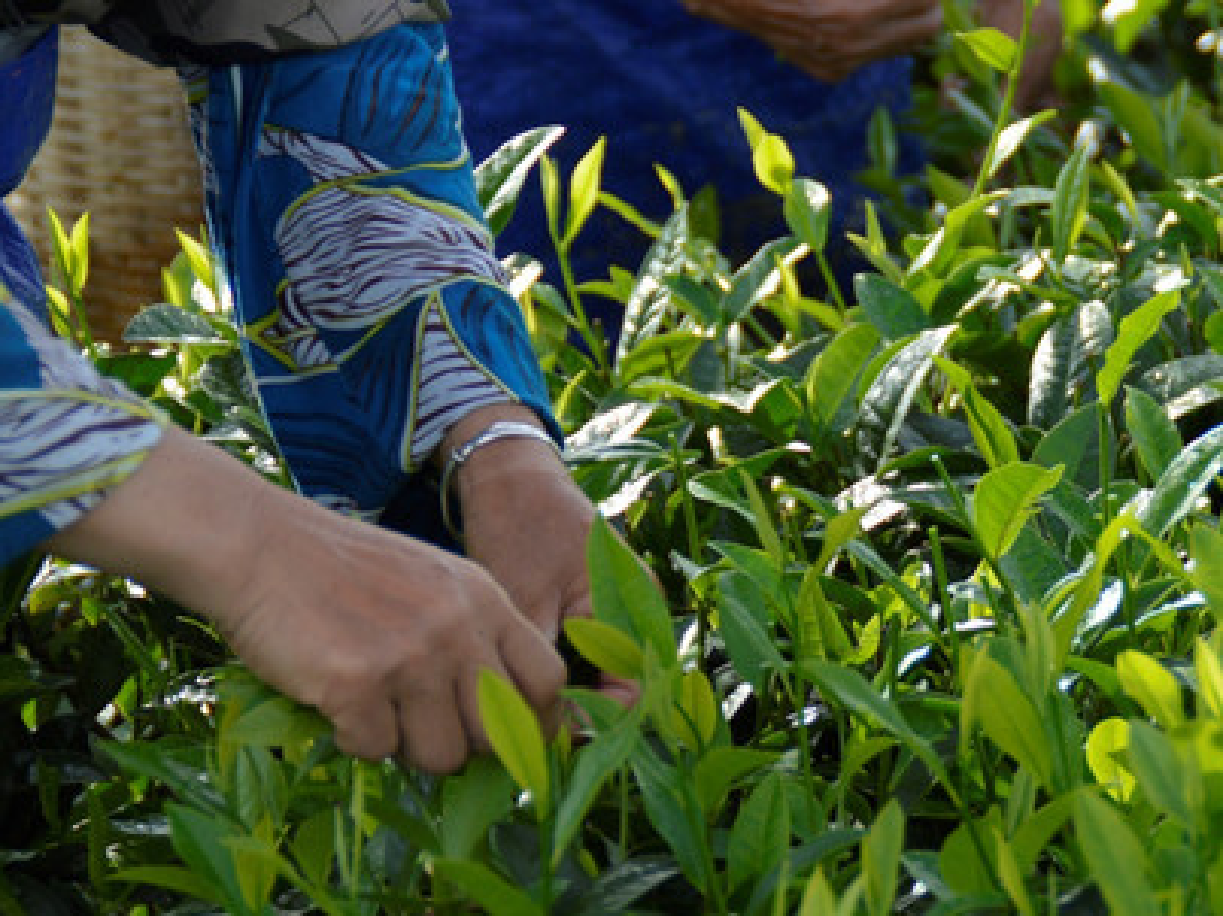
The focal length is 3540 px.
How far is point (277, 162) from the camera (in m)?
1.658
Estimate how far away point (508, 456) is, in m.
1.520
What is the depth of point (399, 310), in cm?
161.2
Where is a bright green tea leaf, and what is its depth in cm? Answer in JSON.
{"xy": [1121, 875], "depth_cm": 107.4}
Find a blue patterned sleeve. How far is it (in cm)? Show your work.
Pixel: (356, 262)
Edge pixels: (314, 56), (399, 492)
Size in pixels = √((399 - 314)² + (492 - 56)²) = 444 px
Real size ≈ 20.7 cm
Distance = focal length × real size / size in pixels = 3540 × 20.7 / 444 = 165.0 cm
